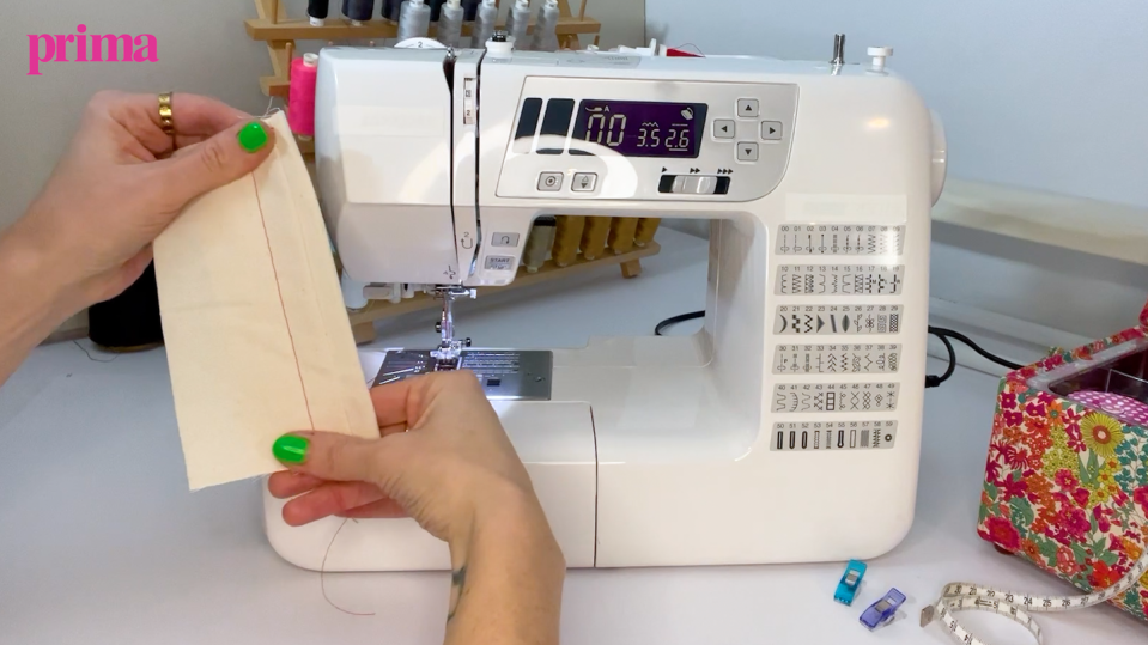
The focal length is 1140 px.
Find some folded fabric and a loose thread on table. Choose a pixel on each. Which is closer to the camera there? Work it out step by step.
Folded fabric: at (255, 322), depth ≈ 62.9 cm
Loose thread on table: at (325, 573), depth ≈ 69.7 cm
Comparison: 62.9 < 69.7
Closer to the camera: folded fabric
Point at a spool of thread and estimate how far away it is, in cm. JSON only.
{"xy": [303, 95], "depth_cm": 68.6}
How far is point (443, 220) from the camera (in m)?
0.672
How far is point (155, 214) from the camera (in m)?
0.613
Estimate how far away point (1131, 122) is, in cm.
92.7
